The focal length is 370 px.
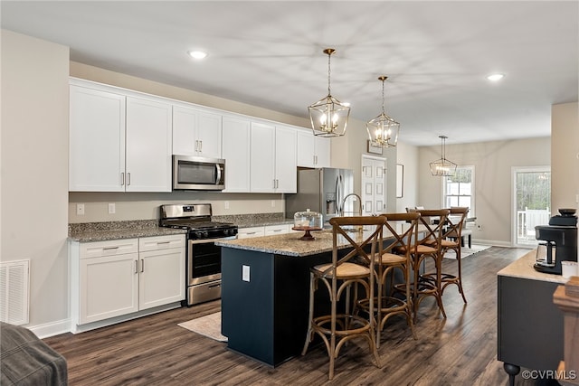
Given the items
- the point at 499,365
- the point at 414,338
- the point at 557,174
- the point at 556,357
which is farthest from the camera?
the point at 557,174

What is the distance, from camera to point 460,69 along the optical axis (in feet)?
13.2

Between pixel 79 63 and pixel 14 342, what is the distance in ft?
11.5

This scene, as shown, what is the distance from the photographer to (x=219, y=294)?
4.53 meters

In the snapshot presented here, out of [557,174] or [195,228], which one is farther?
[557,174]

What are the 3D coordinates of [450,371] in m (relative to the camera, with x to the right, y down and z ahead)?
(1.16, 1.30, 2.69)

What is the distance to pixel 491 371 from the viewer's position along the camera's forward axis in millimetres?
2691

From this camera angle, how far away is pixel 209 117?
4766 mm

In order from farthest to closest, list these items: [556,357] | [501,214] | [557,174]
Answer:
[501,214] → [557,174] → [556,357]

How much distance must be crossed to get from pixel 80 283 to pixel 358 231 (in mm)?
2662

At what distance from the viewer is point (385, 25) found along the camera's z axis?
3.00 metres

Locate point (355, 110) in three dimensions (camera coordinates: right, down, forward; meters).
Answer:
(1.07, -1.34, 6.06)

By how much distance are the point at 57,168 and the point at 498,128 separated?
7870 millimetres

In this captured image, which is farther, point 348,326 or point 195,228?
point 195,228

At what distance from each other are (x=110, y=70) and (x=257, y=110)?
7.49 ft

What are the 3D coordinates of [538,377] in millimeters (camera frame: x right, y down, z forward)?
(1656, 1226, 2469)

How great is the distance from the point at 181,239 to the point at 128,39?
2.08 metres

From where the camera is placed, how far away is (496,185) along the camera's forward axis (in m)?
9.52

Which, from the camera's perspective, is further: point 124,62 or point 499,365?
point 124,62

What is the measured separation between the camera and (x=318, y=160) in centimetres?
635

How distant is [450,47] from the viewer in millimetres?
3426

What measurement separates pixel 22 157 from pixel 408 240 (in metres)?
3.41

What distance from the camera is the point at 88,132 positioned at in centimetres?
368
